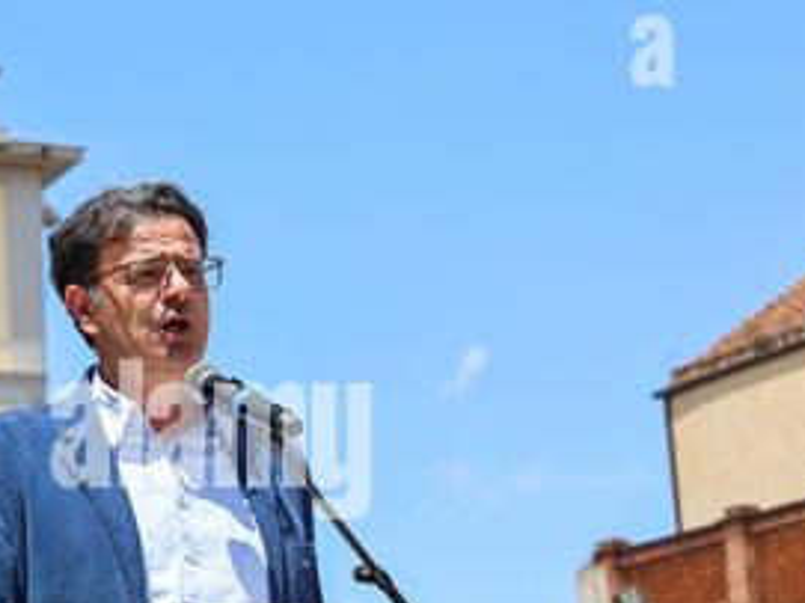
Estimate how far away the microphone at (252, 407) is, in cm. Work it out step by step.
Edges: (189, 375), (302, 430)
Physical size across the view ≈ 17.3 cm
Size in pixels = sqrt((302 - 189)^2 + (430 - 375)^2) = 126 px
Focal length ≈ 3960 px
Distance from the camera = focal length * physical size / size in pixels = 3960 * 17.3 / 126 = 543.7 cm
